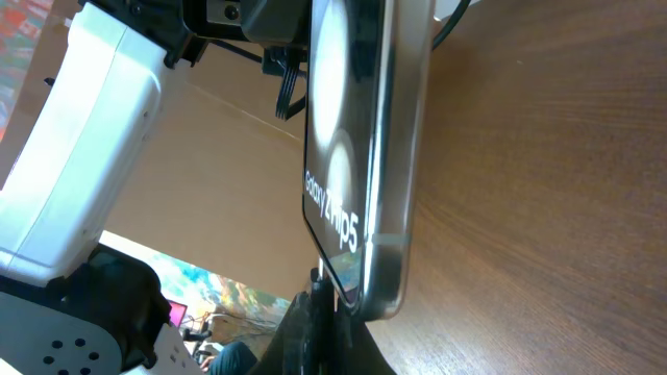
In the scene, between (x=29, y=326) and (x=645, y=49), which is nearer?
(x=29, y=326)

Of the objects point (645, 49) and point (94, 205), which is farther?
point (645, 49)

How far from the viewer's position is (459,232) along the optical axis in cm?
45.1

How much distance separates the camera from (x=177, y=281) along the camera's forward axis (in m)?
2.579

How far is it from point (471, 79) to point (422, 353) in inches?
17.60

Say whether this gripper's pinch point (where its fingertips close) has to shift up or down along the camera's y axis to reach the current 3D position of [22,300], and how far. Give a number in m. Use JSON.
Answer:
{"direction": "down", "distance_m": 0.039}

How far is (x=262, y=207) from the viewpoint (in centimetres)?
85.9

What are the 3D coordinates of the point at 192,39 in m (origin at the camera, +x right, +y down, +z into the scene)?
(-0.094, -0.100, 0.228)

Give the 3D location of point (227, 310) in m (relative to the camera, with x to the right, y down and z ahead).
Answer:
(-0.803, 0.973, 2.637)

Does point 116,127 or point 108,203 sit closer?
point 116,127

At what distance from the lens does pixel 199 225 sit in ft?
2.748

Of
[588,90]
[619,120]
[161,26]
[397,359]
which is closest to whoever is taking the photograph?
[161,26]

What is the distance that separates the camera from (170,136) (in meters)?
0.784

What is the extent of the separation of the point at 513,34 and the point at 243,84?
558 millimetres

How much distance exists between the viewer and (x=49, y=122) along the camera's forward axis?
21.0 cm

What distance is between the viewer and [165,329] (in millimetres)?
300

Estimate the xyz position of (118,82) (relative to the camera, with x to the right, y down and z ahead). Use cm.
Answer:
(-13.2, -6.5, 20.9)

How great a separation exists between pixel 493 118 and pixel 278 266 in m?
0.637

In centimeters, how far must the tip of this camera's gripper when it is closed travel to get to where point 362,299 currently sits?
4.6

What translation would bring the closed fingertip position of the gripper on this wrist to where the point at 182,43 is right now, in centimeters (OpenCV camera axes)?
(-9.1, -12.4, 11.3)

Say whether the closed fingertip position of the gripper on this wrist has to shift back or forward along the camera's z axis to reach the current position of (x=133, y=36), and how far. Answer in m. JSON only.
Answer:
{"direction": "forward", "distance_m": 0.107}

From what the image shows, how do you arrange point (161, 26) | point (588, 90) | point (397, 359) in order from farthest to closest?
point (397, 359), point (588, 90), point (161, 26)

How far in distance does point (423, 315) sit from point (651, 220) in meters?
0.266

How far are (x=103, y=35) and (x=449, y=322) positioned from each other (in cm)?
42.5

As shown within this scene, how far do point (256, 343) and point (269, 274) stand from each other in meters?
1.834

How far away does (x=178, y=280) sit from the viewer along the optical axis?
8.476ft

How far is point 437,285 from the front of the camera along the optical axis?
0.445m
